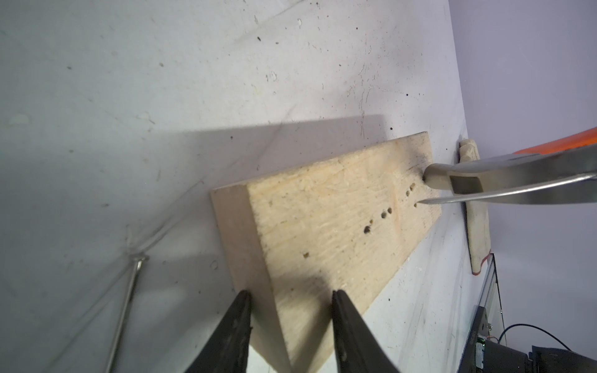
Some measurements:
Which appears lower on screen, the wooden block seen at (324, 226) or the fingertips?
In the frame, the fingertips appear lower than the wooden block seen at (324, 226).
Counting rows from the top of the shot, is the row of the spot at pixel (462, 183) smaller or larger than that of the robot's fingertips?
The row number is smaller for the spot at pixel (462, 183).
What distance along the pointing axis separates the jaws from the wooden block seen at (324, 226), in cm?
About 1.6 centimetres, forward only.
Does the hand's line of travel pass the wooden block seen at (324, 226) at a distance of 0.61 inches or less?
nope
